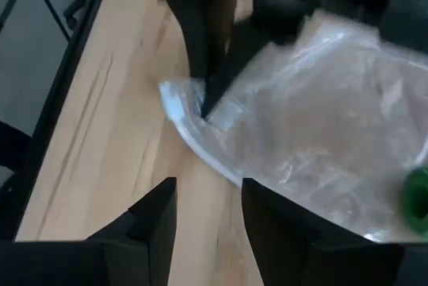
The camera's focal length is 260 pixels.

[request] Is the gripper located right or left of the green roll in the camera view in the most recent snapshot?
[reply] left
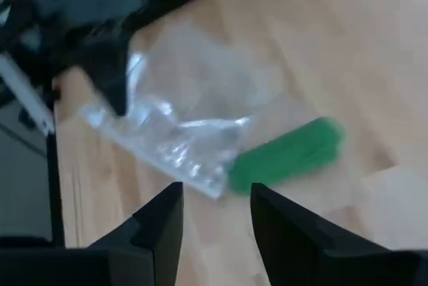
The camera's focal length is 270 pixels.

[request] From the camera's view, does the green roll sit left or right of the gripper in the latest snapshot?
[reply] right
